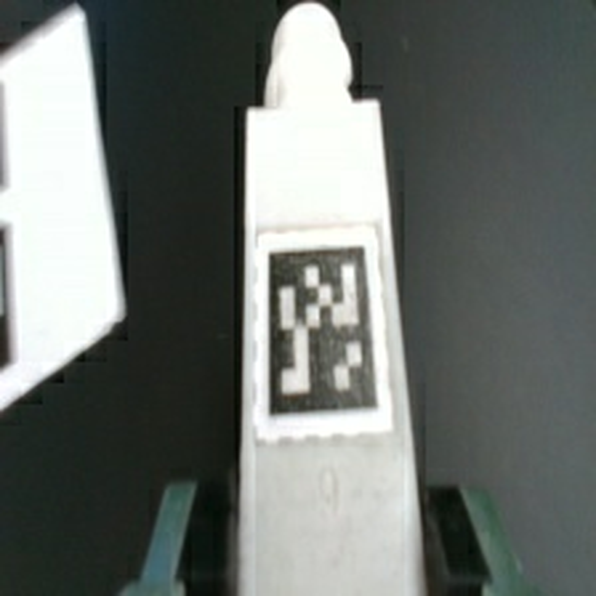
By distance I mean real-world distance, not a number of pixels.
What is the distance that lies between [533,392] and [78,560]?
0.603ft

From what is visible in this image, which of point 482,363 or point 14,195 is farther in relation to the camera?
point 14,195

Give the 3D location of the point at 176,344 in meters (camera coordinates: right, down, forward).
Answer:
(-0.056, 0.013, 0.189)

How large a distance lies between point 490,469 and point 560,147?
94 mm

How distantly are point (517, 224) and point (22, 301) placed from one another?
0.23m

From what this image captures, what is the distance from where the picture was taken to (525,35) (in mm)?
211

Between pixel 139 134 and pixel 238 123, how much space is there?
5.3 cm

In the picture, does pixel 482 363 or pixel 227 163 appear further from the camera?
pixel 227 163

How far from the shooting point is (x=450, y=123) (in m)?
0.20

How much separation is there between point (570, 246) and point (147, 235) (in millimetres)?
192

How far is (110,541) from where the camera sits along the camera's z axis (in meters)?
0.17

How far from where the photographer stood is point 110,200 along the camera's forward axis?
21.5 centimetres

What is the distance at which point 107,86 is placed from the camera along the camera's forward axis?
236 mm

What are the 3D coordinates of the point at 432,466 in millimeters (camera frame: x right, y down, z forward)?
(50, 38, 162)

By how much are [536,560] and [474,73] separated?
0.13 metres

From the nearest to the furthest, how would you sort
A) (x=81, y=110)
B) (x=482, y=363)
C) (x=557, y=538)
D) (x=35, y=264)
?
(x=557, y=538) < (x=482, y=363) < (x=35, y=264) < (x=81, y=110)

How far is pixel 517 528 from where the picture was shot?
0.15 m

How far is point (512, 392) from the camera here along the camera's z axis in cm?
16.6

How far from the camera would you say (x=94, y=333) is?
19.4 centimetres

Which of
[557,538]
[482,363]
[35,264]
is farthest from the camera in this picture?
[35,264]

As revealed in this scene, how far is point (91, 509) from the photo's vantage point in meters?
0.17

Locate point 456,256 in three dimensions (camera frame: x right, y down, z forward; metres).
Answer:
(0.067, -0.009, 0.184)
